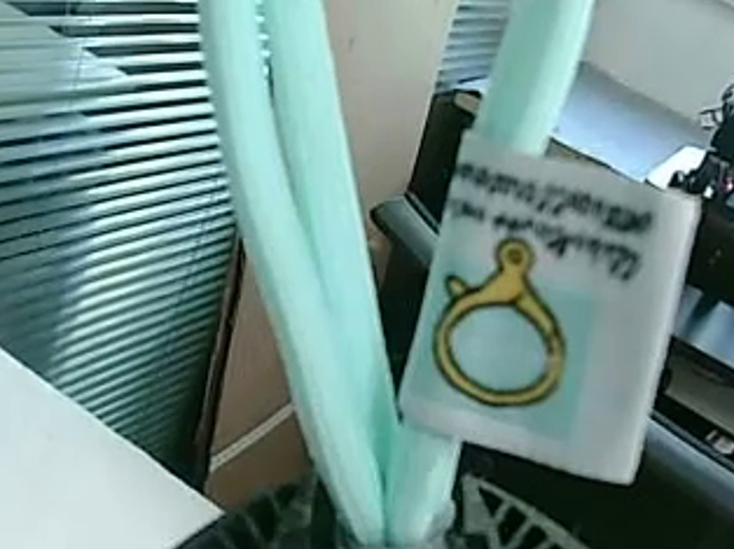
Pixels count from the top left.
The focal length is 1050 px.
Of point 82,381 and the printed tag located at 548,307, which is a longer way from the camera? Point 82,381 lies farther out.
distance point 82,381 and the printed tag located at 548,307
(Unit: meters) It comes to 1.311 meters.
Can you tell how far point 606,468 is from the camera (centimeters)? The depth is 10.8 centimeters.
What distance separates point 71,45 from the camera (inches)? It's roughly 43.1 inches from the lens.
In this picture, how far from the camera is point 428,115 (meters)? It's roughly 1.792 meters from the lens.
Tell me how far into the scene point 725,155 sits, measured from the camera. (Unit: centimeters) Point 725,155 sits about 125.2 centimeters away.
